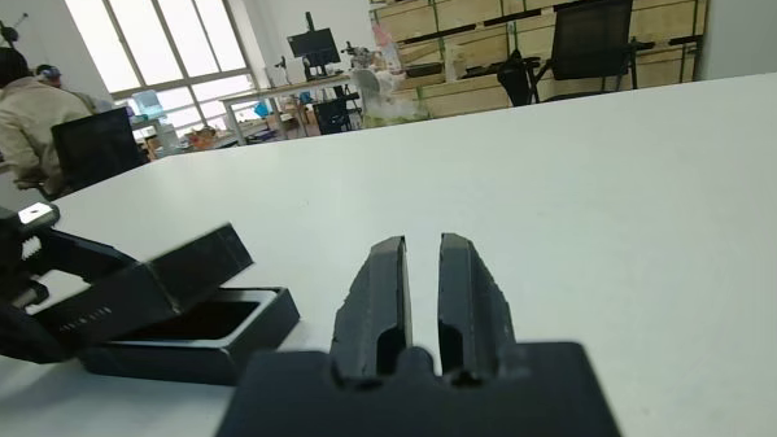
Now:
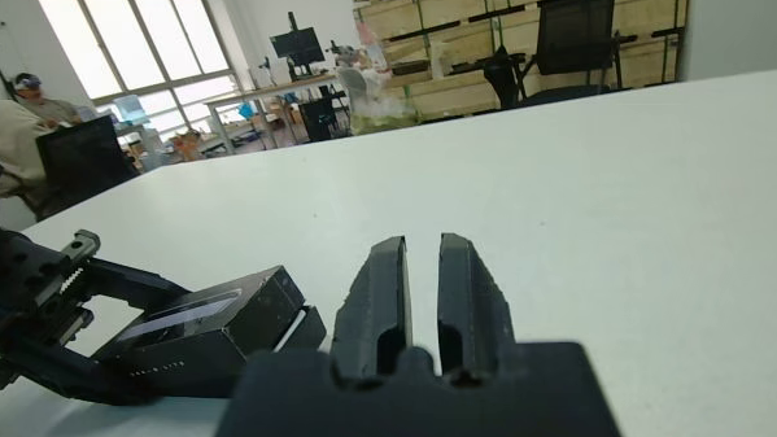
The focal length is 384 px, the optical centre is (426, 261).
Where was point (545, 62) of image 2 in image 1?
[560, 67]
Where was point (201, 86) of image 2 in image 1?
[218, 84]
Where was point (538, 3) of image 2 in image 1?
[555, 7]
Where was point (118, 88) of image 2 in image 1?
[137, 83]
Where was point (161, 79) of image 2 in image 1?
[179, 76]
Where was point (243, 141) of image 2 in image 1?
[257, 140]
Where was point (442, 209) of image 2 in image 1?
[442, 202]
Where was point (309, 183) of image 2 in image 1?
[311, 175]
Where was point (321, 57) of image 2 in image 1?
[336, 58]
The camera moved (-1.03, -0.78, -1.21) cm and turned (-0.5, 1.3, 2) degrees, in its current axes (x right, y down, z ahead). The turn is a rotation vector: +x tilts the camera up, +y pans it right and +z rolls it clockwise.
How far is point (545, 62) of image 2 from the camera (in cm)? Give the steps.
Same point in image 1: (560, 67)
Lens distortion: small
Without the rotation = (560, 67) rotated by (0.5, -1.3, -2) degrees = (544, 60)
Parallax in y = 60 - 62 = -2 px, too small to triangulate
Depth by eye: about 217.5 cm
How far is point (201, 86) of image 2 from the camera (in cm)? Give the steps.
Same point in image 1: (218, 84)
Lens distortion: small
Without the rotation = (218, 84) rotated by (0.5, -1.3, -2) degrees = (199, 85)
Parallax in x = 199 - 201 = -2 px, too small to triangulate
Depth by eye: about 428.2 cm
